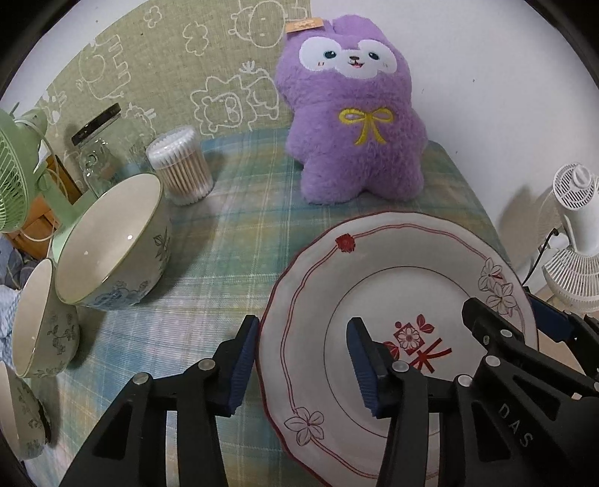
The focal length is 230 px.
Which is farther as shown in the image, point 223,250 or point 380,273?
point 223,250

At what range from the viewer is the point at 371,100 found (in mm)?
142

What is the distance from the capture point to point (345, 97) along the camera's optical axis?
0.143 meters

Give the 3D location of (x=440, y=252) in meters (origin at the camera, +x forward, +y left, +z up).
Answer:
(0.139, -0.096, 0.006)

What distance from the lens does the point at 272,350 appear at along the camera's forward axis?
0.347 feet

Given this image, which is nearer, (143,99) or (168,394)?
(168,394)

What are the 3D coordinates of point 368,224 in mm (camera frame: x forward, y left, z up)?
(143, -43, 23)

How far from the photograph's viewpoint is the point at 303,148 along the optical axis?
0.588ft

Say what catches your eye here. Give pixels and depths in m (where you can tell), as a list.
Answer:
- glass jar (97, 149)
- white plate (411, 285): 0.146 m
- cotton swab tub (179, 169): 0.190 m
- large floral bowl (112, 240): 0.159 m
- purple plush toy (355, 123): 0.151 m
- smaller bowl (40, 318)

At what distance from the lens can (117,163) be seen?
297mm

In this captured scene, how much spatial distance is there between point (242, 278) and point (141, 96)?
32.3 centimetres

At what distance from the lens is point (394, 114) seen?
14.7 cm

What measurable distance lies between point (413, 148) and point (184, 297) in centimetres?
22.5

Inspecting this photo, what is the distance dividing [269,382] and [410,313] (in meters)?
0.096

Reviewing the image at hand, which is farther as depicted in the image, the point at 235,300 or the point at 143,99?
the point at 143,99

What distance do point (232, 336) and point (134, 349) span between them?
0.299 ft

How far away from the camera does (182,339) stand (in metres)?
0.143

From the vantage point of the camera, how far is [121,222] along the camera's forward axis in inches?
6.29
